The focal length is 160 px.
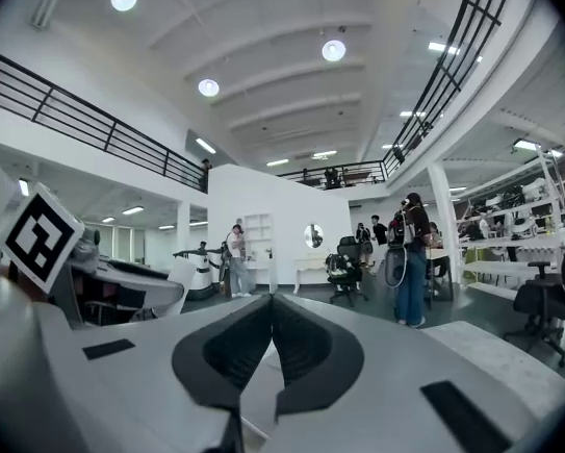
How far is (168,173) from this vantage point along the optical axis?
10.781 feet

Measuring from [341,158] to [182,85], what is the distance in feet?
24.73

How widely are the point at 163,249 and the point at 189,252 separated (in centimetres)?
537.3

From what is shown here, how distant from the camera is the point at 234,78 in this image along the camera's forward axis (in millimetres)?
3428

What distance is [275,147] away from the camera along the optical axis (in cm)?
671.9

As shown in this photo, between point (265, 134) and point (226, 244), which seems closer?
point (226, 244)

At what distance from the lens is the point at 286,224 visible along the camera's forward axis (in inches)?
141.97

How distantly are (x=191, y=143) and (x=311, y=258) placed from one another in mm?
5898

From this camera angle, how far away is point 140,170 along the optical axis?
236.3cm

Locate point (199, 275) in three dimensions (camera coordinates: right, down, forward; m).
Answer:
(-1.620, 0.972, 2.812)

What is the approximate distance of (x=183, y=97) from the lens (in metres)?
3.17

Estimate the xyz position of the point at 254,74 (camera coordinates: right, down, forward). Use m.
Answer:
(-0.768, -4.355, 3.392)

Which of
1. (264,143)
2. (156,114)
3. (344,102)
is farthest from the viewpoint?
(264,143)

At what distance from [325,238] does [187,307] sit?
3.03m

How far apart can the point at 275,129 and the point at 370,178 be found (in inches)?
160.42

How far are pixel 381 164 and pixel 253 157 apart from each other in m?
5.64

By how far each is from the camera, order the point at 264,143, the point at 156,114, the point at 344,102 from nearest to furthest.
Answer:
the point at 156,114 < the point at 344,102 < the point at 264,143

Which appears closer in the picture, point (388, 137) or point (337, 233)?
point (337, 233)

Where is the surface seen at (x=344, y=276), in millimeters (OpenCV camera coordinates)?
(1011, 812, 2431)

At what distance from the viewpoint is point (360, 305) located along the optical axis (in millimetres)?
2187

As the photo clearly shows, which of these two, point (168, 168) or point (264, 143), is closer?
point (168, 168)

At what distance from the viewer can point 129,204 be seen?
11.286 feet

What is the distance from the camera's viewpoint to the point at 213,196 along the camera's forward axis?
412.3 cm
